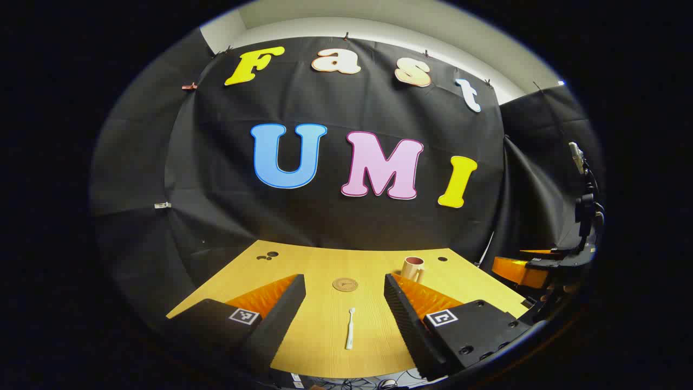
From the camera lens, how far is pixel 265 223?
77.5cm

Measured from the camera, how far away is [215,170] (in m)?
0.64

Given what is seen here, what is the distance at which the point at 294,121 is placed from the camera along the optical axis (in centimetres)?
65.5

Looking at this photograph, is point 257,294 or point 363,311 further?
point 363,311

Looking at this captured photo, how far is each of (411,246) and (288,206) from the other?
2.201 ft

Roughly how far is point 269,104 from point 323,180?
47.7 cm

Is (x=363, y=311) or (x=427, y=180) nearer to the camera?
(x=363, y=311)

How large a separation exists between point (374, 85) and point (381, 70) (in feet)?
0.43

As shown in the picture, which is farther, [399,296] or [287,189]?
[287,189]

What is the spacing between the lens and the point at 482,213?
82.3cm

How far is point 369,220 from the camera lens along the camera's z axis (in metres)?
0.81

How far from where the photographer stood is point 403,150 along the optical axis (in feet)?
2.38

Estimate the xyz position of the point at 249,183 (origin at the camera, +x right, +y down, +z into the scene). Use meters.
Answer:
(-0.443, -0.079, 0.701)

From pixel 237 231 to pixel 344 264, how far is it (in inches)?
22.32

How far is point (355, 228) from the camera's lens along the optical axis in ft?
2.69

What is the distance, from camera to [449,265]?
0.67 meters

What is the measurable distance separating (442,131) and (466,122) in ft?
0.67

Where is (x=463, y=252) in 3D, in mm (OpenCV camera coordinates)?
(758, 393, 885)

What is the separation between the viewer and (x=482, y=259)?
79.1 centimetres

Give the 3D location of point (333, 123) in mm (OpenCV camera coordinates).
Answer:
(-55, -371, 680)

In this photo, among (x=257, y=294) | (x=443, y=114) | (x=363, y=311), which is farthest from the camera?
(x=443, y=114)

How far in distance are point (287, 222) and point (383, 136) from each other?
631 millimetres

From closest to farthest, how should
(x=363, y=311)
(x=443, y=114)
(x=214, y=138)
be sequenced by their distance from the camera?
(x=363, y=311) → (x=214, y=138) → (x=443, y=114)
